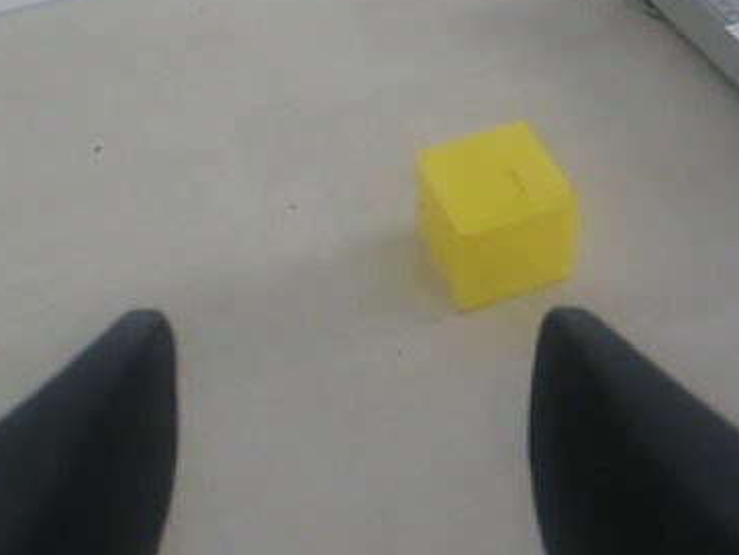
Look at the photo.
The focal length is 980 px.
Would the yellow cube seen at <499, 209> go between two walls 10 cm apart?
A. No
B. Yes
B.
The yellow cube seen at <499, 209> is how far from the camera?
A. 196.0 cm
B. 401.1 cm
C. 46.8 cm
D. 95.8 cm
C.
